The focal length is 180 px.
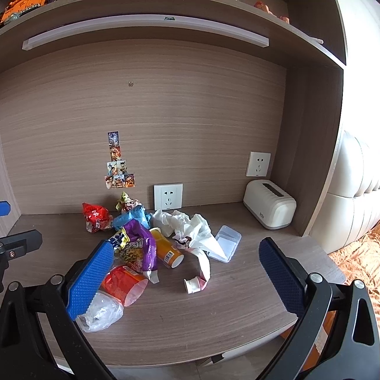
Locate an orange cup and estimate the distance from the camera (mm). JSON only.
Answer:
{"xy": [167, 249], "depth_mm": 352}

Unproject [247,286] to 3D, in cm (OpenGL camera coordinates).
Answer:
(11.8, -19.8, -31.6)

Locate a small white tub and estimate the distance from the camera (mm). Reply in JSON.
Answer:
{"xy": [193, 285], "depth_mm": 291}

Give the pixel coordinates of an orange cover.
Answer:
(376, 263)

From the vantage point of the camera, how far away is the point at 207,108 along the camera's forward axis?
445mm

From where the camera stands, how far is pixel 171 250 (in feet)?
1.147

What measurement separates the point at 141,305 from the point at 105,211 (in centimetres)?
26.7

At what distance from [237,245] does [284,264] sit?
0.337 m

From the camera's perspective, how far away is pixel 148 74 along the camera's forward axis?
36.7cm

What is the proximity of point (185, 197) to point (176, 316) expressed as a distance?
36.2cm

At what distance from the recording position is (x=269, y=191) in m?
0.502

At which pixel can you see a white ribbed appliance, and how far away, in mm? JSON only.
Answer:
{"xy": [271, 206], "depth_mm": 463}

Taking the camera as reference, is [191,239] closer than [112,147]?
Yes

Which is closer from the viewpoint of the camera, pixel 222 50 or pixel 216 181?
pixel 222 50

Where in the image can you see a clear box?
(226, 243)

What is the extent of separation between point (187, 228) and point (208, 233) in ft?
0.141

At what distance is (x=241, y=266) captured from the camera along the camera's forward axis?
14.50 inches

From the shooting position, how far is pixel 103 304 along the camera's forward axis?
0.689 ft

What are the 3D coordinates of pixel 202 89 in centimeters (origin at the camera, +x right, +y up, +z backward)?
(3.3, 26.3, -41.7)

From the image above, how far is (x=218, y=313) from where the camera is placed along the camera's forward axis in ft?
0.861

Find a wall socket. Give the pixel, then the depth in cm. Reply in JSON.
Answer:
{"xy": [258, 164], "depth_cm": 56.2}

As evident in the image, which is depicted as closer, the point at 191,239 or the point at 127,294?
the point at 127,294

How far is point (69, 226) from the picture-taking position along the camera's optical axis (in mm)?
424
